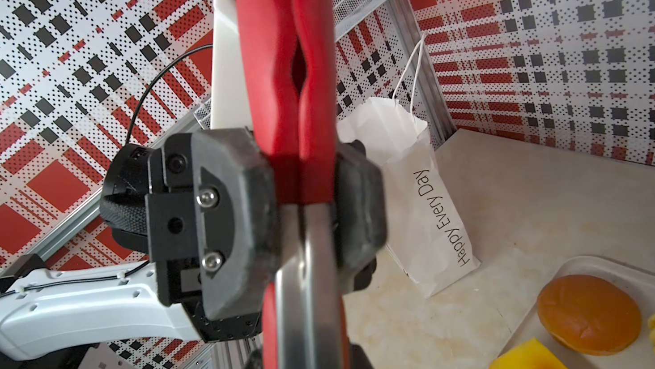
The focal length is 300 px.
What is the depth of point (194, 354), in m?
0.772
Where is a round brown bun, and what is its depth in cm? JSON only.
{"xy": [590, 316], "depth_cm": 35.6}
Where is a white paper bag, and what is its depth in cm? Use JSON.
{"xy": [429, 245], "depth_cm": 47.3}
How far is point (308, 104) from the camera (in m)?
0.067
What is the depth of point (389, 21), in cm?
69.4
